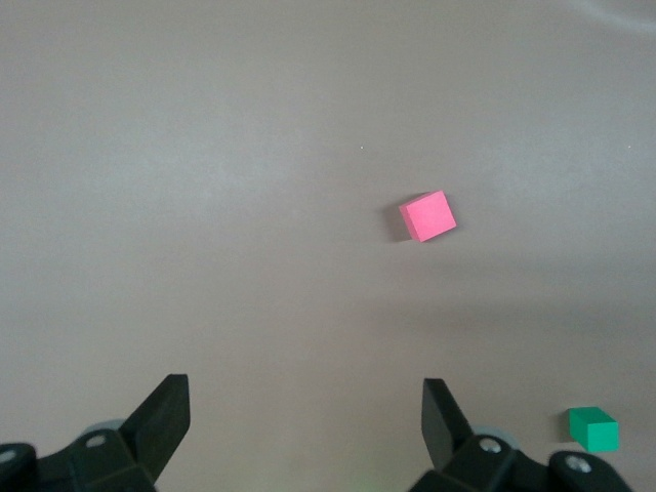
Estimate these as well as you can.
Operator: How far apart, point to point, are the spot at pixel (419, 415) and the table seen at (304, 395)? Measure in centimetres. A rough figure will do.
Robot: 20 centimetres or so.
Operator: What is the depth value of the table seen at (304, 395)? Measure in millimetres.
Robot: Close to 681 millimetres.
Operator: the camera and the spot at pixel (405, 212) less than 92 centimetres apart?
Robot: yes
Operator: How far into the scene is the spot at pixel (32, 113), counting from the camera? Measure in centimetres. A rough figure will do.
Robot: Estimated at 63 centimetres.
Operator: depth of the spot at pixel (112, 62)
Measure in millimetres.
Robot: Somewhere near 623 millimetres.
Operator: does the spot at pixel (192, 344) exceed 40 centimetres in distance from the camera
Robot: yes
